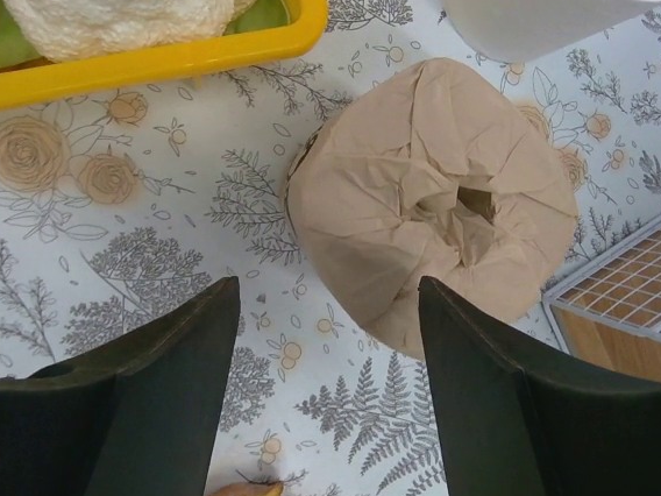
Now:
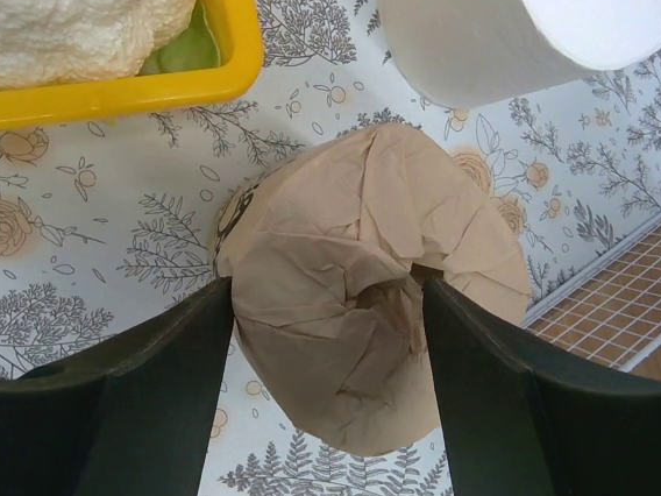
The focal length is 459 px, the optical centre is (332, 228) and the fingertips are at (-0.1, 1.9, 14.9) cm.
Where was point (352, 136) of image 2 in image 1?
[402, 72]
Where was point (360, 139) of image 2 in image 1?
[409, 73]
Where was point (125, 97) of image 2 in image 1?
[213, 53]
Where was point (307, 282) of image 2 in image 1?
[366, 199]
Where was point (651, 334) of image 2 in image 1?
out of view
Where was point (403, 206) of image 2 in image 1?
[449, 130]
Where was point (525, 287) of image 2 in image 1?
[573, 211]
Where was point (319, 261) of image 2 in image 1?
[376, 179]
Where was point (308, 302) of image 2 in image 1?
[368, 215]
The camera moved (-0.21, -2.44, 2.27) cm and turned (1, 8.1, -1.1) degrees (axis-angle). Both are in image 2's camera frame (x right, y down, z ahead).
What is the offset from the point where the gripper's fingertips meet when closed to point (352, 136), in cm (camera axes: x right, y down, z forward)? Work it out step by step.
In image 1: (402, 72)
Lens distortion: small
Without the rotation = (402, 72) rotated by (-1, -8.1, 1.1) degrees = (339, 83)
Shift in y = 83 − 136 = -53 px
Pixels from centre = 83 − 228 = -145 px
Depth = (focal length × move down − pixels from centre × move ahead) ÷ shift = (459 × (-2.44) − (-145) × 2.27) ÷ (-53) = (-1119.96 − (-329.15)) ÷ (-53) = -790.81 ÷ (-53) = 14.9 cm
Right of the camera = (x − centre x) × depth ÷ focal length = (352 − 332) × 14.9 ÷ 459 = 0.6 cm
Down from the camera = (y − centre y) × depth ÷ focal length = (136 − 228) × 14.9 ÷ 459 = -3.0 cm
From the fingertips = (right, down, depth) − fingertips = (0.6, -3.0, 14.9) − (-0.1, 1.9, 14.9) = (0.7, -4.9, 0.0) cm
If I closed now, would that point be between the fingertips? no
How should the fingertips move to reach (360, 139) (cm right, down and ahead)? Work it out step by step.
In image 1: (409, 73)
Lens distortion: small
Without the rotation = (409, 73) rotated by (-1, -8.1, 1.1) degrees = (346, 85)
Shift in y = 85 − 139 = -54 px
Pixels from centre = 85 − 228 = -143 px
Depth = (focal length × move down − pixels from centre × move ahead) ÷ shift = (459 × (-2.44) − (-143) × 2.27) ÷ (-54) = (-1119.96 − (-324.61)) ÷ (-54) = -795.35 ÷ (-54) = 14.7 cm
Right of the camera = (x − centre x) × depth ÷ focal length = (360 − 332) × 14.7 ÷ 459 = 0.9 cm
Down from the camera = (y − centre y) × depth ÷ focal length = (139 − 228) × 14.7 ÷ 459 = -2.9 cm
From the fingertips = (right, down, depth) − fingertips = (0.9, -2.9, 14.7) − (-0.1, 1.9, 14.9) = (1.0, -4.8, -0.2) cm
If I closed now, would that point be between the fingertips? no
